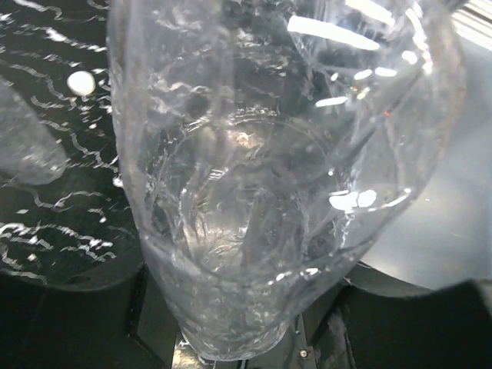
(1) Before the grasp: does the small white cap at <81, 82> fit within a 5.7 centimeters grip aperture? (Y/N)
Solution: Y
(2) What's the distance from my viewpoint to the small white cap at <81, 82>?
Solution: 43.9 centimeters
